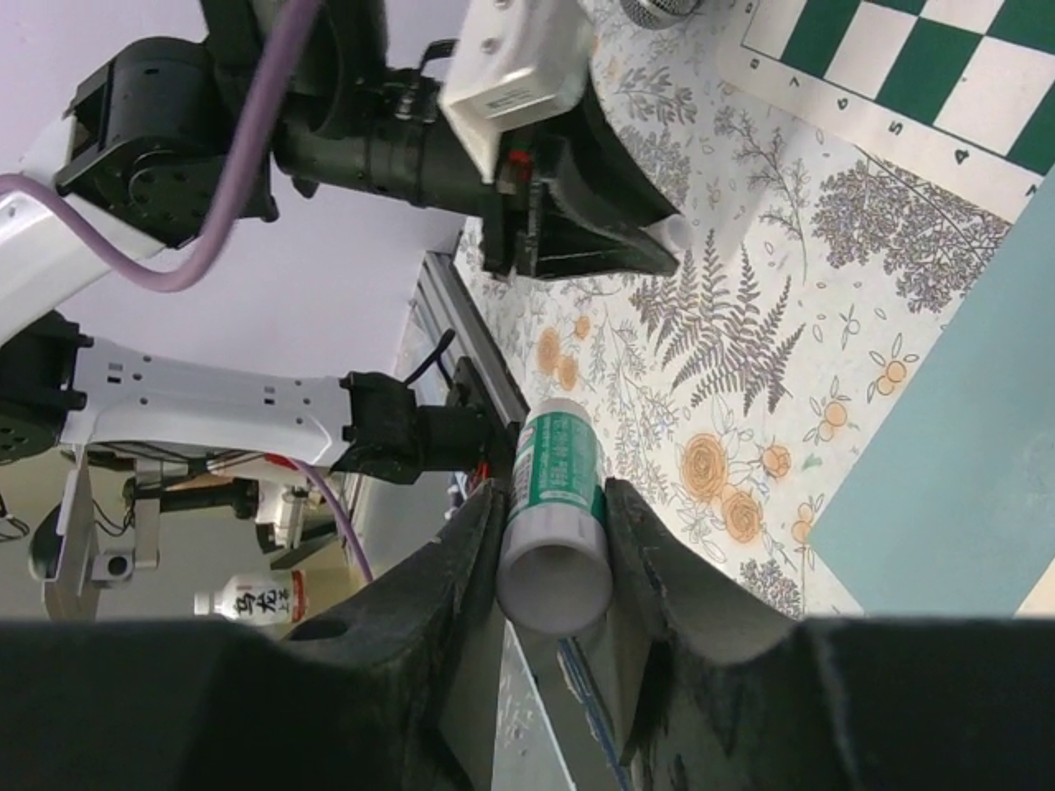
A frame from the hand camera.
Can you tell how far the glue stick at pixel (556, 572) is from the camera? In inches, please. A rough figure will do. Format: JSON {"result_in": 5}
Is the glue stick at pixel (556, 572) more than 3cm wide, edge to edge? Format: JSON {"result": false}
